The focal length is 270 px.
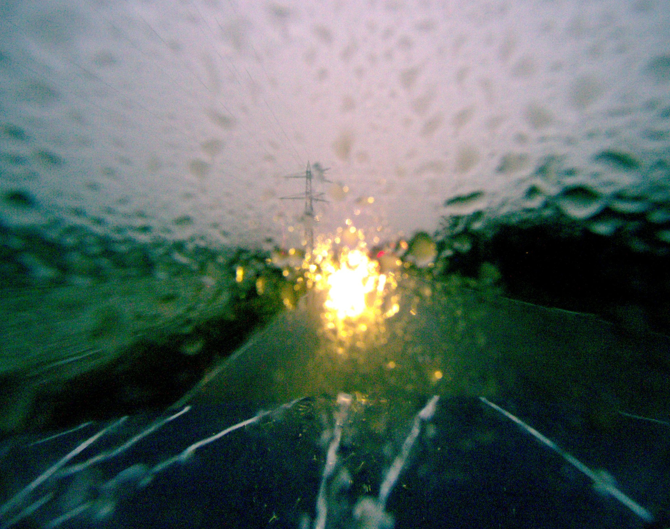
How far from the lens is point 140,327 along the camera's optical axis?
1917 centimetres

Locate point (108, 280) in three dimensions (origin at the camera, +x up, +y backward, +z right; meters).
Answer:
(-3.68, -63.44, -51.51)

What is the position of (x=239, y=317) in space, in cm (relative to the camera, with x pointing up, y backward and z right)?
(-151, -770, -267)

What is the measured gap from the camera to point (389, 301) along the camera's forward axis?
1017 centimetres

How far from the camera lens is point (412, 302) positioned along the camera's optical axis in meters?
10.1

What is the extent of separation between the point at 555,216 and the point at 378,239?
39.2 metres

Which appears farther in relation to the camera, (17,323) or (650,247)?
(17,323)

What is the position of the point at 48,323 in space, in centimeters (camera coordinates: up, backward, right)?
(-444, -2127, -2164)

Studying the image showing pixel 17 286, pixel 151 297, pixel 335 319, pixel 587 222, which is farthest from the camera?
pixel 17 286

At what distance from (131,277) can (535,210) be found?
9012 cm

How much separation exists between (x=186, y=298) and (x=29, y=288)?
3611cm

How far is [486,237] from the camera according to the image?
2262 centimetres

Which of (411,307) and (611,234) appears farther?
(611,234)

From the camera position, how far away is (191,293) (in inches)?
1465

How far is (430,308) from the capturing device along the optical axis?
880cm

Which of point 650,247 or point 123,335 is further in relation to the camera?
point 123,335

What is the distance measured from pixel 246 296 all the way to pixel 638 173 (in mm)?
19221

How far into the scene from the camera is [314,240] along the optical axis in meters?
76.5

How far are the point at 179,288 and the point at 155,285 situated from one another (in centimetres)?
900

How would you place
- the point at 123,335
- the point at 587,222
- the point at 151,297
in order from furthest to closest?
the point at 151,297, the point at 123,335, the point at 587,222

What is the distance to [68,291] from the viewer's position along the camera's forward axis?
43.3 m

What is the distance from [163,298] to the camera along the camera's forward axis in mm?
33673

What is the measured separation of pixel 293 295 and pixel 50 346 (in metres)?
14.0
